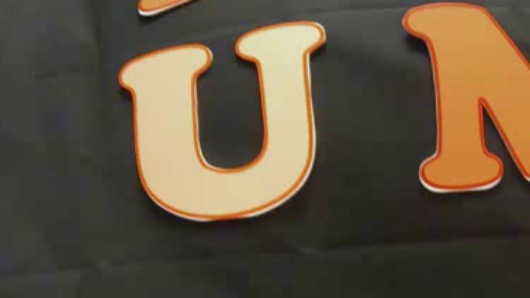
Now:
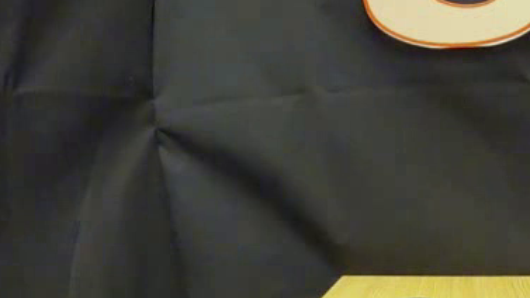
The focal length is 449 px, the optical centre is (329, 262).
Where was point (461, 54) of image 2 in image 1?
[229, 224]
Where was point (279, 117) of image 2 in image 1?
[65, 288]
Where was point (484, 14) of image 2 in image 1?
[248, 179]
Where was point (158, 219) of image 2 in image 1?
out of view
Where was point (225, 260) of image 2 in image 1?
out of view
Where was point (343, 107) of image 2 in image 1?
[119, 280]
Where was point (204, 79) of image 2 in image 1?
[3, 247]
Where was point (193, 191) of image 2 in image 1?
out of view
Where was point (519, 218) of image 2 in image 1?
out of view
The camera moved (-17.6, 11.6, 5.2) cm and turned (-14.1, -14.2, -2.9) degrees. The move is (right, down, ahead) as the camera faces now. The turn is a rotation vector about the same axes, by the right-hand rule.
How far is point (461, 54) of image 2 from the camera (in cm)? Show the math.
Same point in image 1: (229, 224)
Lens distortion: too large to triangulate
Depth ≈ 55.9 cm
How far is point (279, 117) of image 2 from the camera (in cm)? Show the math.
Same point in image 1: (65, 288)
Lens distortion: too large to triangulate
Depth ≈ 65.1 cm
